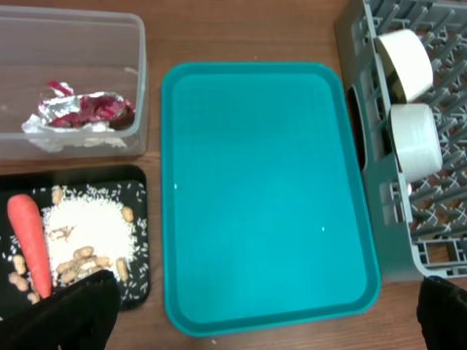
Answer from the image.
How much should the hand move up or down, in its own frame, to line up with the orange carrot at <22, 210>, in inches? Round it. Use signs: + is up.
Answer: -6
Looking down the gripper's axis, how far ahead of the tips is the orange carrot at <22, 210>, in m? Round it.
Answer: 0.27
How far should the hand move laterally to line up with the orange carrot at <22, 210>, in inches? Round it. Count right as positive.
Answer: -12
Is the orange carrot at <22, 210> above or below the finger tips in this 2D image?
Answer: above
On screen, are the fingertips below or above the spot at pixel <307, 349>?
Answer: above
